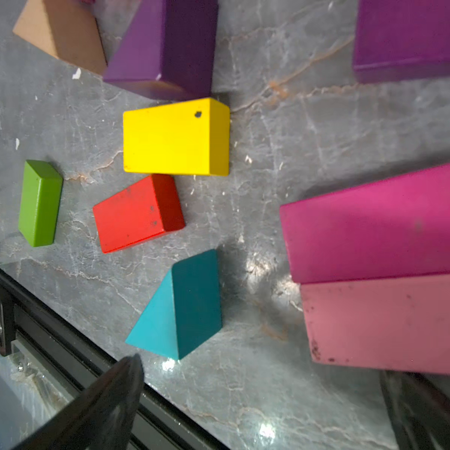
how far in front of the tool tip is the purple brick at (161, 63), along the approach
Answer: 5.1 centimeters
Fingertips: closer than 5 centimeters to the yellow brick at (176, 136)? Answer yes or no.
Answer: No
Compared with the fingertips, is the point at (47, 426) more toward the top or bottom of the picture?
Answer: Bottom
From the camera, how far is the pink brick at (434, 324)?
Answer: 7.4 centimeters
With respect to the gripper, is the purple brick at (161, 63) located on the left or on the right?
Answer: Left
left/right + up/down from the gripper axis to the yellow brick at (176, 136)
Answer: 4.1 centimeters left, 7.0 centimeters up
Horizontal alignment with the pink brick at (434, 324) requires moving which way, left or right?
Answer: Right
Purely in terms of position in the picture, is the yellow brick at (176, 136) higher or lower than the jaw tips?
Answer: Higher
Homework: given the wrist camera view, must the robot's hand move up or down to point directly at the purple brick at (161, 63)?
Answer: Up
